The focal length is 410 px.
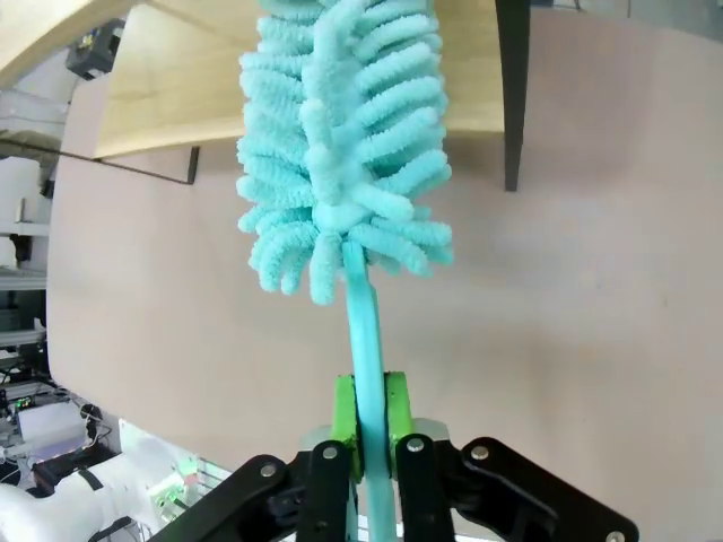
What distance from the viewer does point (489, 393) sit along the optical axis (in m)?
0.354

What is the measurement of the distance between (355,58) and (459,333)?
294mm

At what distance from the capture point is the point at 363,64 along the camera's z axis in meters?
0.121

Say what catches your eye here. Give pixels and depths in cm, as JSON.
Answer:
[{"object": "duster", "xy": [338, 148], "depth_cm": 11.9}]

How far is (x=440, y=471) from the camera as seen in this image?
0.094m

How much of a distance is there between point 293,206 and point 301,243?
0.040 feet

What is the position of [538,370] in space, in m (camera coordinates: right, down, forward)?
(0.166, 0.078, 0.332)

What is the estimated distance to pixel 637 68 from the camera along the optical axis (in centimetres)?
28.7

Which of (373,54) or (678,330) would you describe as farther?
(678,330)

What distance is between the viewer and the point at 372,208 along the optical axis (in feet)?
0.397

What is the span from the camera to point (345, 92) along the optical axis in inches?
4.67

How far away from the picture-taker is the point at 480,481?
0.092 metres

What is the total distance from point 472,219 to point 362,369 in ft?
0.908

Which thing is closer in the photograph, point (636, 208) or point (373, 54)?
point (373, 54)

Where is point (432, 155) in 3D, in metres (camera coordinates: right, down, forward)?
(0.025, -0.040, 0.123)

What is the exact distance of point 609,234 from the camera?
0.306 meters

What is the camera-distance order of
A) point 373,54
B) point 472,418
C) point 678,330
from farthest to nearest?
point 472,418 > point 678,330 > point 373,54

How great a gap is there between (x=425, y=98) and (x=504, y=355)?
0.930ft
